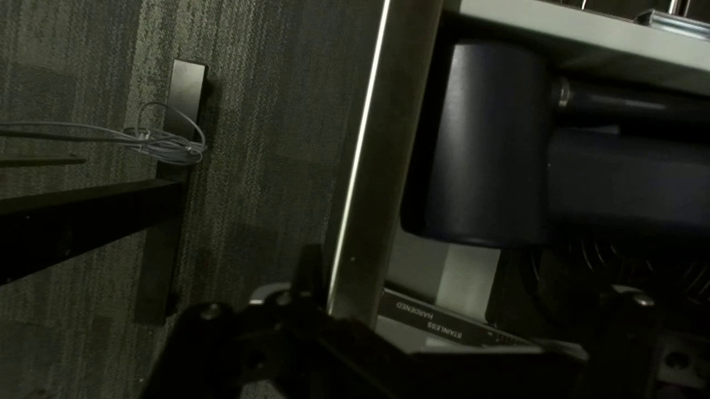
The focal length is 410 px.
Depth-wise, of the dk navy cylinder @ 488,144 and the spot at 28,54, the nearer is the dk navy cylinder @ 488,144.
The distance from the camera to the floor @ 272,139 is 99 cm.
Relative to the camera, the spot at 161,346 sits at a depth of 104 cm.
